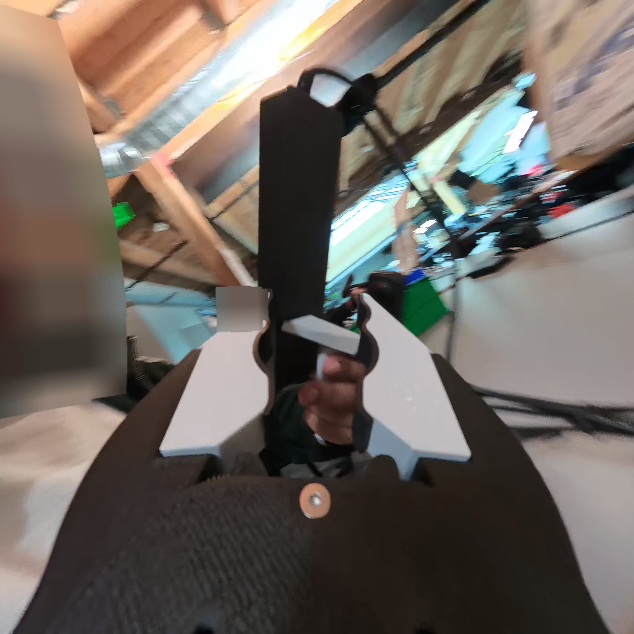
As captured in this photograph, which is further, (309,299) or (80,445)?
(80,445)

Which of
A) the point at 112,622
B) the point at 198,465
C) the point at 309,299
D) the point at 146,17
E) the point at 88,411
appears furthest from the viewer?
the point at 146,17

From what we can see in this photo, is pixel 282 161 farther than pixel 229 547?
Yes

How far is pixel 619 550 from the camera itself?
119 millimetres

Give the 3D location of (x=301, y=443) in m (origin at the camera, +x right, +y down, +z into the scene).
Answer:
(-0.022, 0.177, 0.373)

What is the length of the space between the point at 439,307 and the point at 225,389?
2.130 feet

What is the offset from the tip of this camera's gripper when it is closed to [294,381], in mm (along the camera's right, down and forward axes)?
(-17, 62, 44)

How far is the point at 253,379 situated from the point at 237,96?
2.978 meters

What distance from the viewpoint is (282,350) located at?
18.3cm

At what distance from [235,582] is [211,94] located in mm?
2577

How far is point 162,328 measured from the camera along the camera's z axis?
4409 mm

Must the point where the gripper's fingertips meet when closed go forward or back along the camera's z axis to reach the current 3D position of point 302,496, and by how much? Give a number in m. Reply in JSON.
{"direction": "back", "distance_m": 0.102}

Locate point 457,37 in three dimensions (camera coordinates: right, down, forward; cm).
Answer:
(229.9, -456.8, 435.2)

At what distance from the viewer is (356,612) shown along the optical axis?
0.038 metres

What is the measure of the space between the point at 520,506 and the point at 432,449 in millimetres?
18

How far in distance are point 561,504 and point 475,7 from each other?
18.637 feet

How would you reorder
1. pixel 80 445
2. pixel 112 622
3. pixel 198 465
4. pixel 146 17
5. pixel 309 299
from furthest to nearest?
pixel 146 17
pixel 80 445
pixel 309 299
pixel 198 465
pixel 112 622

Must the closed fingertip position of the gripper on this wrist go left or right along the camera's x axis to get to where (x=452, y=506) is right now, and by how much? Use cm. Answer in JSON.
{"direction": "right", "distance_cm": 2.5}

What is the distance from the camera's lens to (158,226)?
3648 millimetres

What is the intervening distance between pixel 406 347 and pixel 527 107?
2356mm

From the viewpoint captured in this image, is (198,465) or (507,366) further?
(507,366)

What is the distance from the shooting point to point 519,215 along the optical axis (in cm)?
230.6

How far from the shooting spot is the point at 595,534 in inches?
5.07

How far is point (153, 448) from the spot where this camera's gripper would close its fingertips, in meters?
0.108

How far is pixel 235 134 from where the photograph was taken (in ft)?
7.821

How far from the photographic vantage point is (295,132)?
13.9cm

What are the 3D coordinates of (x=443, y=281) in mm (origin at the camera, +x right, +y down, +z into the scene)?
(513, -142, 1074)
